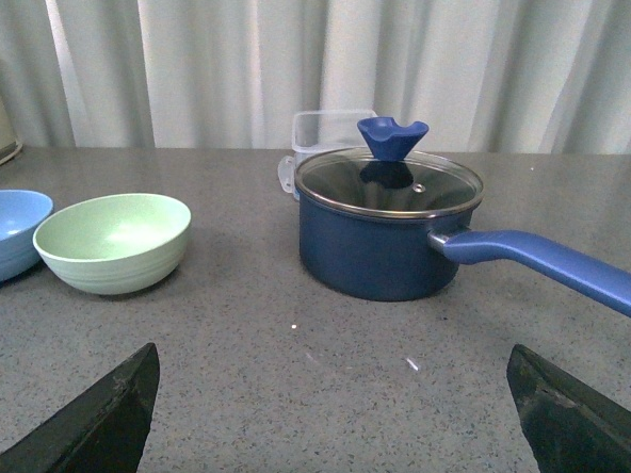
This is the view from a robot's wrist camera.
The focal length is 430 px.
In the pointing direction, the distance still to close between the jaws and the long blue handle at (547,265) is 15 centimeters.
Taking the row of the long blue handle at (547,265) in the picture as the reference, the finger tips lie below it.
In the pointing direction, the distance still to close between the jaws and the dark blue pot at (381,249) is 23 centimeters.
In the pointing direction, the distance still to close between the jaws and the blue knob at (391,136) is 31 centimeters.
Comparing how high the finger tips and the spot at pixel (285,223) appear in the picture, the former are lower.
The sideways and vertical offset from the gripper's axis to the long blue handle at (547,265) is 15 centimeters right and 6 centimeters down.
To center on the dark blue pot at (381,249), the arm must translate right.
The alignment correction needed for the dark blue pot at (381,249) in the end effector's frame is 6 centimeters right and 10 centimeters down.
